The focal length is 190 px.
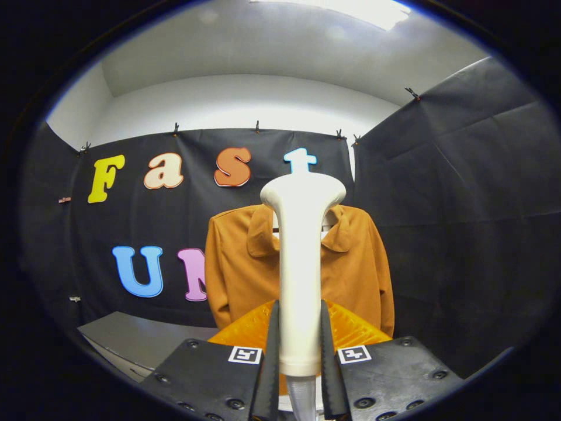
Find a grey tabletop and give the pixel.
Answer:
(138, 341)

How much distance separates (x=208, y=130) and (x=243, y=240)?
3.043ft

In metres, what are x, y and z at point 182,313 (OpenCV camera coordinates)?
(-0.519, 0.582, 0.746)

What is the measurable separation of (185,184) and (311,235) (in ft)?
3.092

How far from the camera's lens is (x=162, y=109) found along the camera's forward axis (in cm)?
98.4

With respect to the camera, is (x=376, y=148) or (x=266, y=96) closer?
(x=376, y=148)

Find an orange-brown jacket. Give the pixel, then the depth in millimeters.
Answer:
(358,263), 394 millimeters

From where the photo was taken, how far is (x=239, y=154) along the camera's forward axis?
1016mm

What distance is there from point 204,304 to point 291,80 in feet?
6.541

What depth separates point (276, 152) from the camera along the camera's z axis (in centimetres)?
107.9

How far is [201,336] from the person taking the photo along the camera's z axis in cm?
40.5

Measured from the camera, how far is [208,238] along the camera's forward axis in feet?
1.325

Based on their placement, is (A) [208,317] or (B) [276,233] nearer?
(B) [276,233]

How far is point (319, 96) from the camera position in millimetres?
1345

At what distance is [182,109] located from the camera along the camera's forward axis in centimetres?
101.6

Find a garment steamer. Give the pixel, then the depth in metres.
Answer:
(300, 257), 0.129 metres

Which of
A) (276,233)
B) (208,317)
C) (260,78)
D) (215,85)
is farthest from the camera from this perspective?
(260,78)

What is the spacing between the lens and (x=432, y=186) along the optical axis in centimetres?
58.7

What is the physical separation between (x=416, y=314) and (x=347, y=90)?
216.1 cm

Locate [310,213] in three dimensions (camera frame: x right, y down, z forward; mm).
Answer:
(23, 3, 146)
